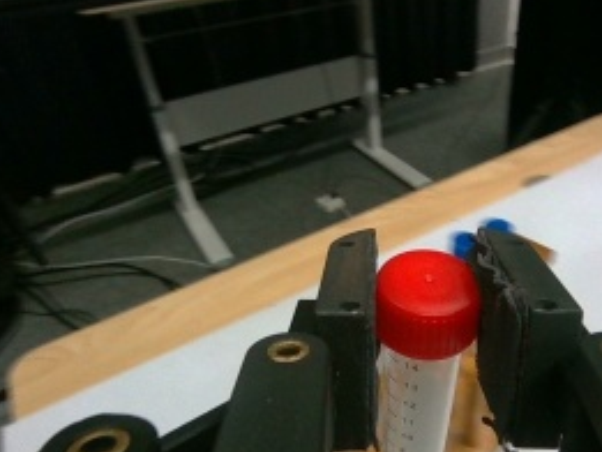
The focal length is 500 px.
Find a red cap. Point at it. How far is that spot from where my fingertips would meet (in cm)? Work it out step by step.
Where the fingertips would meet: at (420, 289), depth: about 11.4 cm
Red cap: at (427, 319), depth: about 8.6 cm
Ahead = object depth - fingertip depth = 8.6 - 11.4 = -2.8 cm
Right of the fingertips: about -0.1 cm
Down from the fingertips: about 0.3 cm
Total distance = sqrt(ahead^2 + right^2 + down^2) = sqrt((-2.8)^2 + (-0.1)^2 + 0.3^2) = 2.8 cm
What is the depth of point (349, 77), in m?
1.813
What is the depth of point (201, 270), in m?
1.497
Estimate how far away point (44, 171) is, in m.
1.848
